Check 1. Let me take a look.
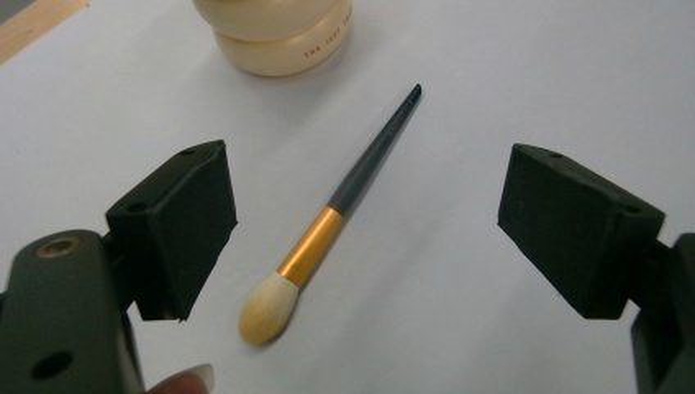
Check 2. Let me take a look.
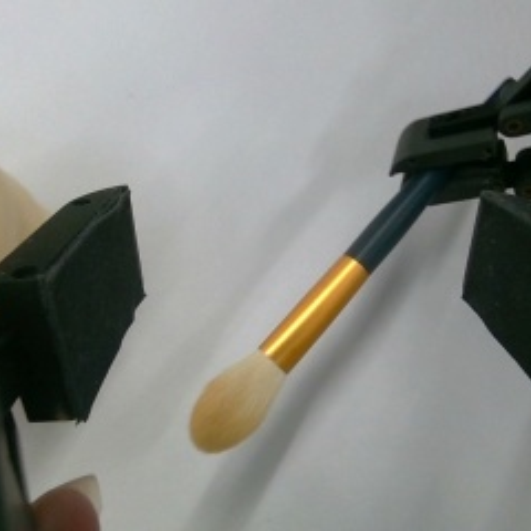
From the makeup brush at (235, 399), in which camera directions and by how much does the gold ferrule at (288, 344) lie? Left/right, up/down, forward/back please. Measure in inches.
Right: 0.7 in, up: 0.7 in, forward: 0.3 in
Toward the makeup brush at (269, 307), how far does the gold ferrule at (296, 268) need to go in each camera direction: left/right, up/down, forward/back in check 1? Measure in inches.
Left: 0.5 in, down: 0.7 in, back: 0.3 in
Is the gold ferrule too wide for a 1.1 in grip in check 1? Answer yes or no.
No
